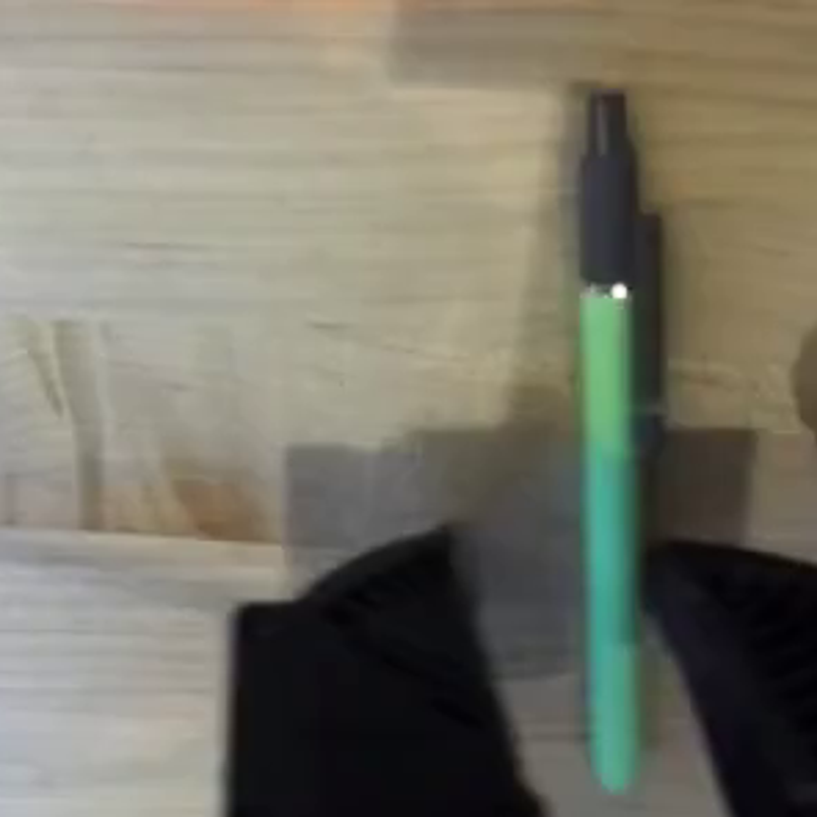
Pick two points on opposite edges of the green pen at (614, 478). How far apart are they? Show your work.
Physical size ≈ 14.4 cm
Edge pixels: (605, 92), (623, 790)
Size in pixels = √((623 − 605)² + (790 − 92)²) = 698 px
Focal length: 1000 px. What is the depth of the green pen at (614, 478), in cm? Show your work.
Distance from the camera = focal length × physical size ÷ size in pixels = 1000 × 14.4 ÷ 698 = 20.6 cm
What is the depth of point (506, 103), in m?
0.180
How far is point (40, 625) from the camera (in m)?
0.226
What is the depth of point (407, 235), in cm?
18.9
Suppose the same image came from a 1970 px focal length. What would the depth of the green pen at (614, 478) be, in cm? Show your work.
Distance from the camera = focal length × physical size ÷ size in pixels = 1970 × 14.4 ÷ 698 = 40.6 cm
